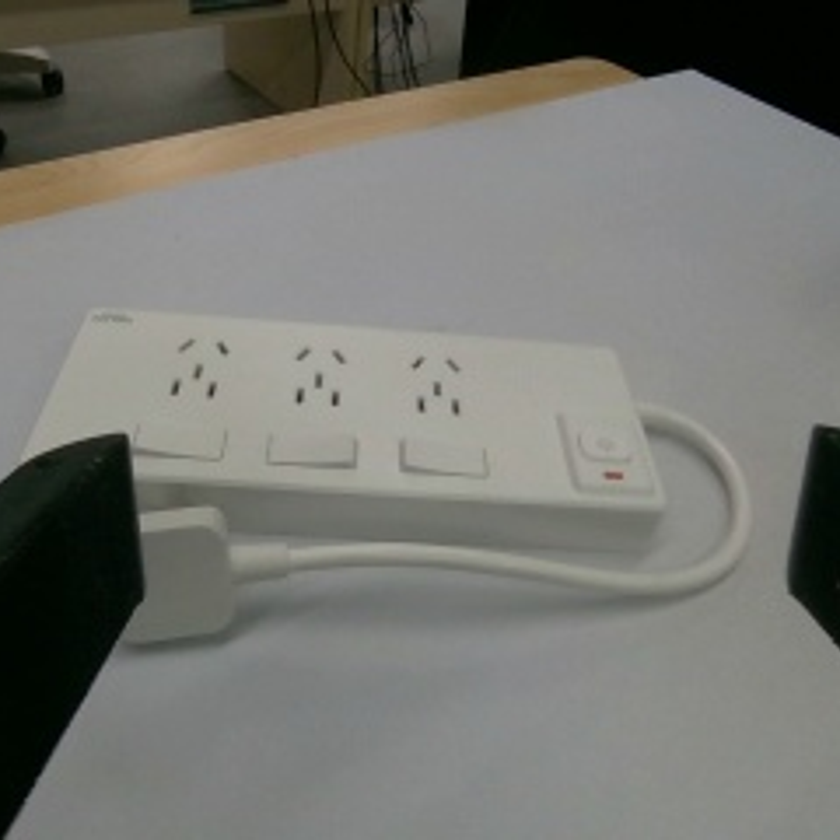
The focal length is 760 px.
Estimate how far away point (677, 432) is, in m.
0.307
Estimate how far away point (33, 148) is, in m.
1.717
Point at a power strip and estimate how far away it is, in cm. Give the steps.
Location: (351, 432)
Opposite edges: (43, 410), (650, 456)
Apparent size = sqrt((650 - 43)^2 + (456 - 410)^2) = 609 px
Real size: about 21.0 cm
Distance from the camera = focal length * real size / apparent size = 760 * 21.0 / 609 = 26.2 cm
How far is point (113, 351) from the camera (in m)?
0.280
